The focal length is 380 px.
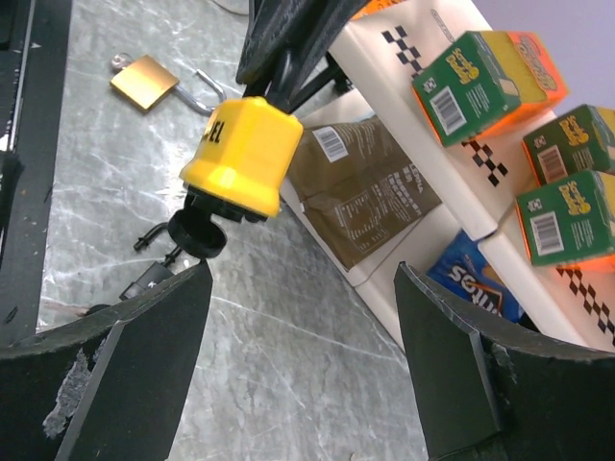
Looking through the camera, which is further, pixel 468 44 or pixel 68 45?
pixel 68 45

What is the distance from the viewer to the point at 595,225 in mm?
305

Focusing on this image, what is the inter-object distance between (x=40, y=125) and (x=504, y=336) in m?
0.484

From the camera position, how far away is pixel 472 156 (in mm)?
360

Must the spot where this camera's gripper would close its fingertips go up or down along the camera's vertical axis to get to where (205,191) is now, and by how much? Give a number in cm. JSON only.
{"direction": "up", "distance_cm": 3.1}

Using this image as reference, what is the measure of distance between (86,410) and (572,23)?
836 millimetres

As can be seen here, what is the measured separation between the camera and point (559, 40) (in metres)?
0.662

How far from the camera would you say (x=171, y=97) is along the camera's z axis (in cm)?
48.4

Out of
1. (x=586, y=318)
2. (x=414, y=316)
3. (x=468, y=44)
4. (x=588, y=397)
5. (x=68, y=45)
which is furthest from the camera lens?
(x=68, y=45)

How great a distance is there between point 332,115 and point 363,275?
240mm

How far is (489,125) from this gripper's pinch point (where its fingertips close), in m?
0.247

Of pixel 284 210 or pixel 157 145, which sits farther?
pixel 284 210

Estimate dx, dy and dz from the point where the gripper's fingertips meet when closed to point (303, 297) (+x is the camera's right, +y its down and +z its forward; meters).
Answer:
(-0.009, 0.069, 0.332)

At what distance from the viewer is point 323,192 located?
0.484 meters

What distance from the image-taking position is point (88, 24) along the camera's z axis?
463 millimetres

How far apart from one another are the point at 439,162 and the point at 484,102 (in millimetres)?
60

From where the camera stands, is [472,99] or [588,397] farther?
[472,99]

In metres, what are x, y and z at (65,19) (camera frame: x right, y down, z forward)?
(-0.302, -0.253, 0.454)

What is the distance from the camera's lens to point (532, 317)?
34.8 cm

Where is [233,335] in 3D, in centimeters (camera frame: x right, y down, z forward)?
(-9.0, 12.1, 42.4)

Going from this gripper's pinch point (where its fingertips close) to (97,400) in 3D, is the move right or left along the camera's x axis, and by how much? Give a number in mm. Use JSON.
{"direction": "left", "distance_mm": 38}

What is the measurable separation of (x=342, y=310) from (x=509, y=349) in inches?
17.41

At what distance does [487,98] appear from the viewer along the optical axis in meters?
0.295

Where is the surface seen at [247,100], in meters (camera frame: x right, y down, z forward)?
(-0.022, -0.041, 0.122)

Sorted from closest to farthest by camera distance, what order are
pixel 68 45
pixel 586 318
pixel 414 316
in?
pixel 414 316
pixel 586 318
pixel 68 45

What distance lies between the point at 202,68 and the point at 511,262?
0.457 m

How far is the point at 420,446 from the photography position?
49.1 cm
